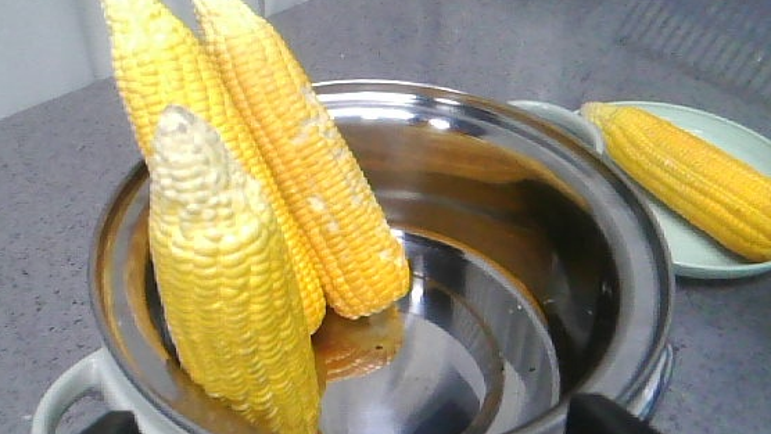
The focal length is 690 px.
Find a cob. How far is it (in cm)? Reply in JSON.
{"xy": [225, 275], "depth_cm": 21.0}
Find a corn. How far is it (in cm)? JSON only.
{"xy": [734, 203], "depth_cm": 45.8}
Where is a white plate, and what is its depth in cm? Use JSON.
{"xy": [699, 258], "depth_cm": 46.9}
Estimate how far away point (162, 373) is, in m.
0.245
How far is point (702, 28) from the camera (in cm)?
74.1
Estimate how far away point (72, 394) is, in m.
0.250
